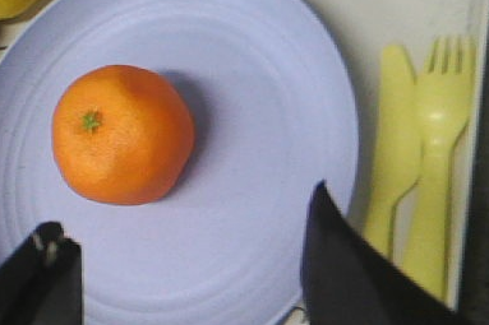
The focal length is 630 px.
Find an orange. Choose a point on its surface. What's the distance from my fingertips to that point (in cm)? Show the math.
Where the fingertips would meet: pixel (190, 263), depth ≈ 11.7 cm
Orange: pixel (123, 131), depth ≈ 29.3 cm
Forward = object depth - fingertip depth = 29.3 - 11.7 = 17.6 cm
Right of the fingertips ≈ -2.7 cm
Down from the fingertips ≈ -1.3 cm
Straight-line distance = sqrt(forward^2 + right^2 + down^2) = sqrt(17.6^2 + (-2.7)^2 + (-1.3)^2) = 17.9 cm
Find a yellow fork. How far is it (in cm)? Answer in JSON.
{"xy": [447, 79], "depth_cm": 30.0}
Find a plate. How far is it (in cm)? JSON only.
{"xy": [192, 272], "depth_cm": 32.4}
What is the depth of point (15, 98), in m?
0.381
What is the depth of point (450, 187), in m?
0.285
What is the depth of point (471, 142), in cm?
28.6
